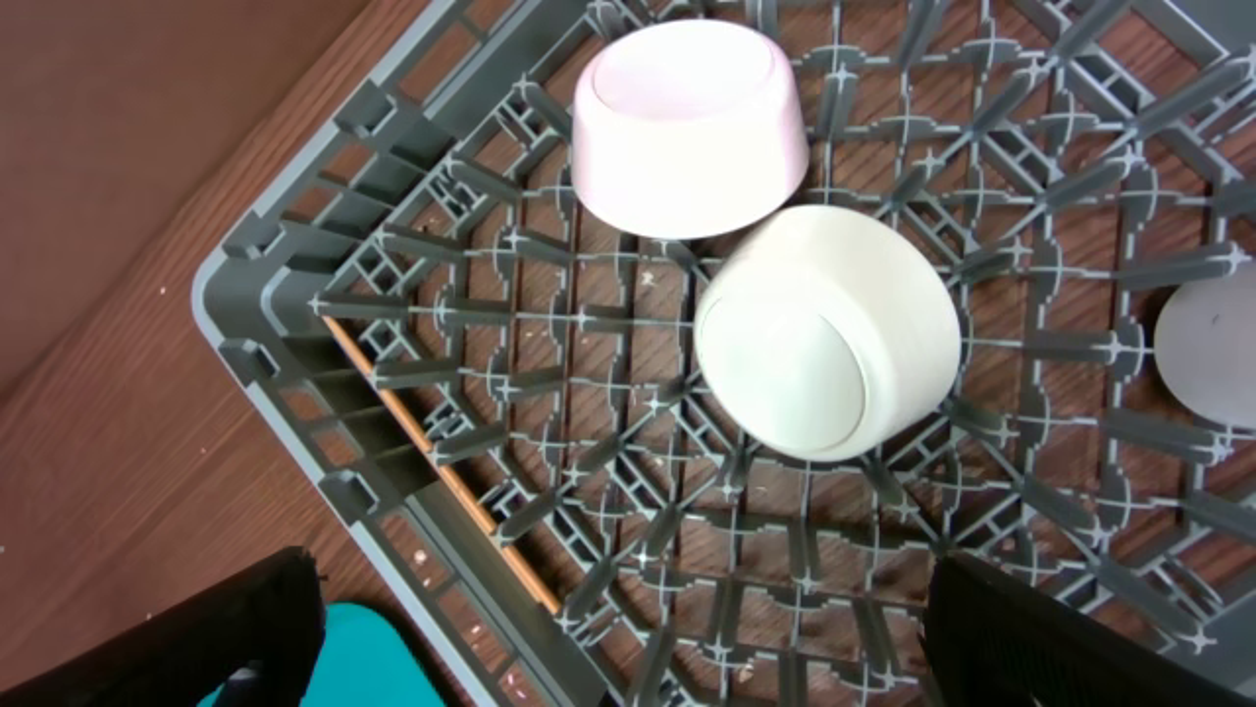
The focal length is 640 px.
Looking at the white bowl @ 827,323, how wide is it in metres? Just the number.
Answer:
0.10
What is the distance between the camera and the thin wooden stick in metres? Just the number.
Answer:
0.39
